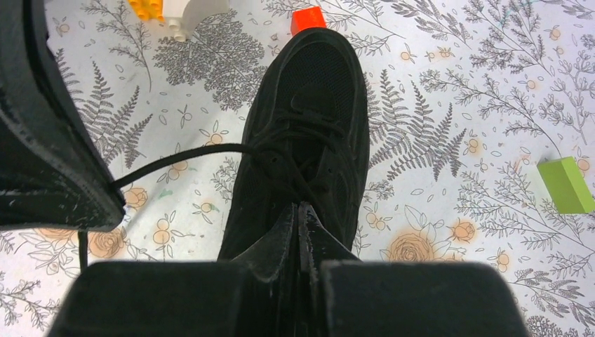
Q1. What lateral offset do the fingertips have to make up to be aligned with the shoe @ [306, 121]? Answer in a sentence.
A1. I'd say 0.5 cm to the right.

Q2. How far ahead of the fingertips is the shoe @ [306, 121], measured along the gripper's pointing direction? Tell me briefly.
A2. Roughly 6.4 cm.

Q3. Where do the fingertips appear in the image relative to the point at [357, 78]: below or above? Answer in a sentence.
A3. The fingertips appear below the point at [357, 78] in the image.

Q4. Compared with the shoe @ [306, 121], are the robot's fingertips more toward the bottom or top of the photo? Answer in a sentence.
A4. The robot's fingertips are closer to the bottom edge than the shoe @ [306, 121].

